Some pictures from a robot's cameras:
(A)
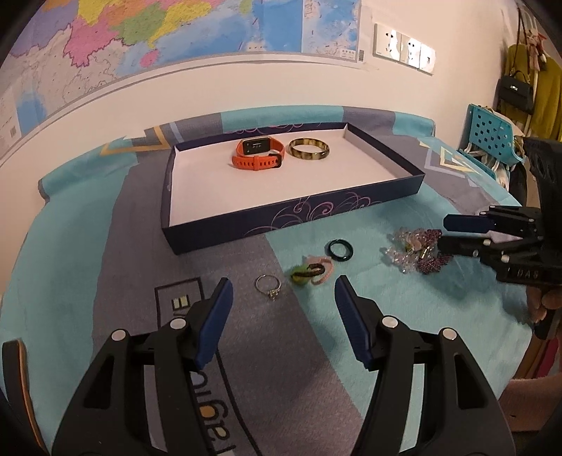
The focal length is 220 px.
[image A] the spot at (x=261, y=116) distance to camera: 36.0 centimeters.
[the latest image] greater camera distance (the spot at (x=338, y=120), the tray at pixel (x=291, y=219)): The spot at (x=338, y=120).
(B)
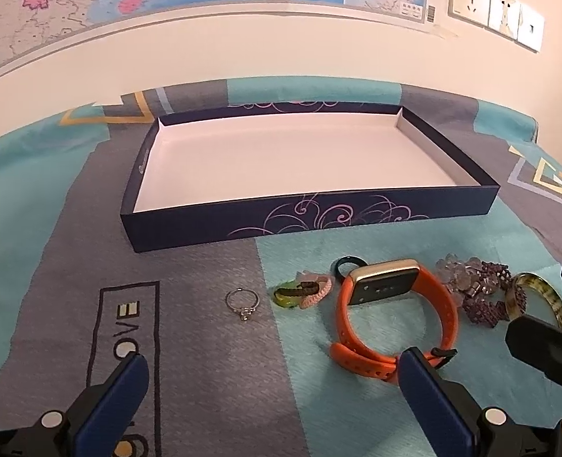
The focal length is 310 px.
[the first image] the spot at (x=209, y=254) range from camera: 17.2 centimeters.
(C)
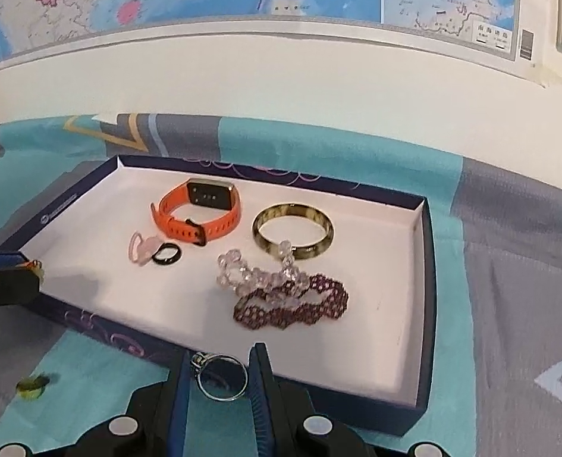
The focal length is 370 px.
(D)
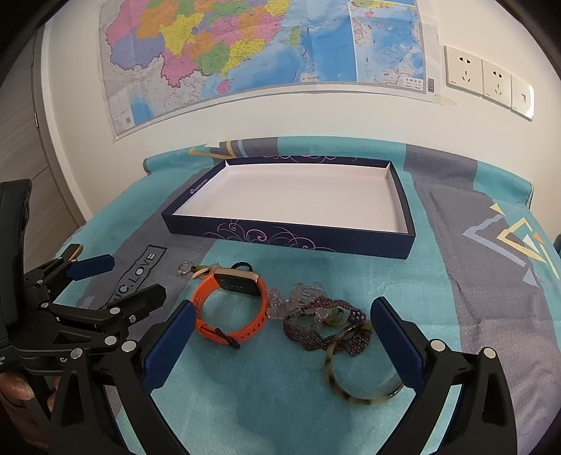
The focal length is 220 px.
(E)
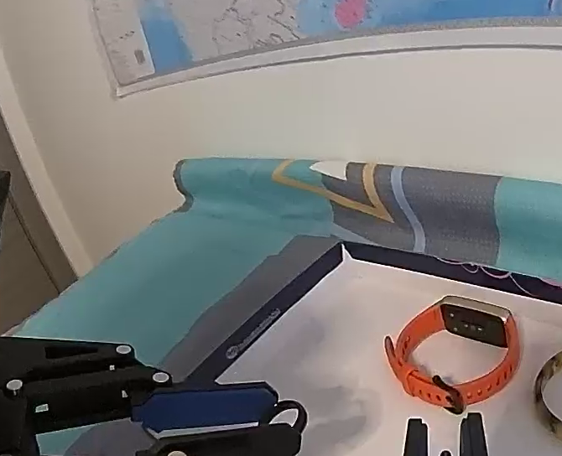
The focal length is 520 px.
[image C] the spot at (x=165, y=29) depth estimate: 35.4 centimeters.
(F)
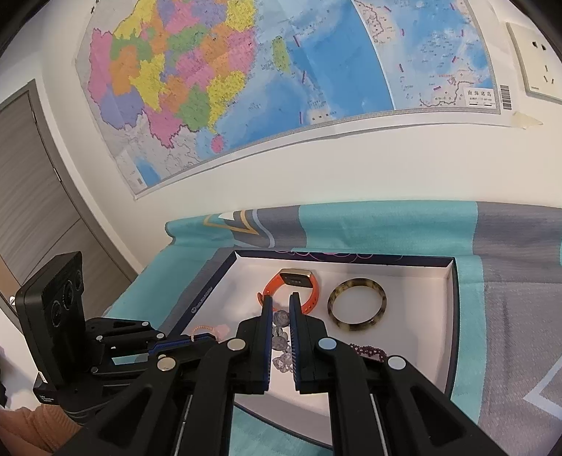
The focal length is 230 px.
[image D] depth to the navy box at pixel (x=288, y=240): 21.5 centimeters.
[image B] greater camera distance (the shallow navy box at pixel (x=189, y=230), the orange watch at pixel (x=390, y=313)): The shallow navy box.
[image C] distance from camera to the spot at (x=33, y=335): 19.2 centimeters.
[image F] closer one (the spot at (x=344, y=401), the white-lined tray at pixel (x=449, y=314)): The spot at (x=344, y=401).
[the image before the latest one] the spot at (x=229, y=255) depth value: 47.8 centimeters.
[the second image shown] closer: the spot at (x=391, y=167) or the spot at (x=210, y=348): The spot at (x=210, y=348).
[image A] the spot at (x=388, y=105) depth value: 44.6 centimeters.
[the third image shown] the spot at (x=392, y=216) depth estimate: 29.4 centimeters.
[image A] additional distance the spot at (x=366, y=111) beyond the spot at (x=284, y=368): 31.4 centimeters.
